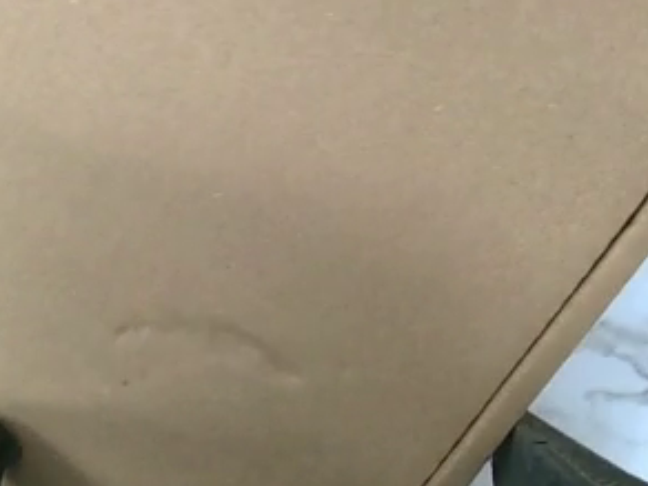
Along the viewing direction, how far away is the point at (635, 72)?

about 13.0 centimeters

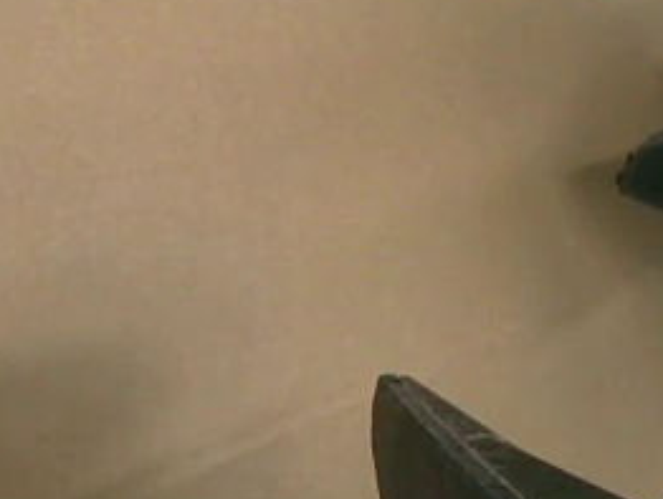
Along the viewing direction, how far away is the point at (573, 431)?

about 24.3 centimeters

